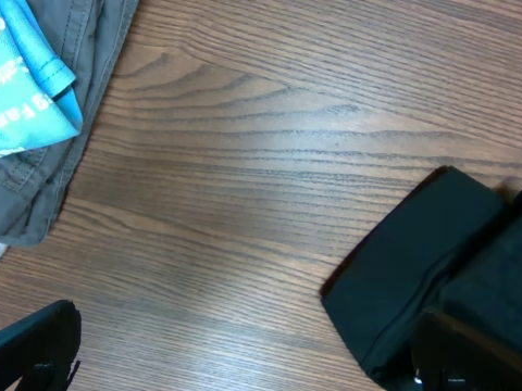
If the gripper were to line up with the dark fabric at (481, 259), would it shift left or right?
Right

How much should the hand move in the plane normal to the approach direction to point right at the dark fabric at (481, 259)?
177 mm to the right and 88 mm down

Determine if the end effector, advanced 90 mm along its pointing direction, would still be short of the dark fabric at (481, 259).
Yes

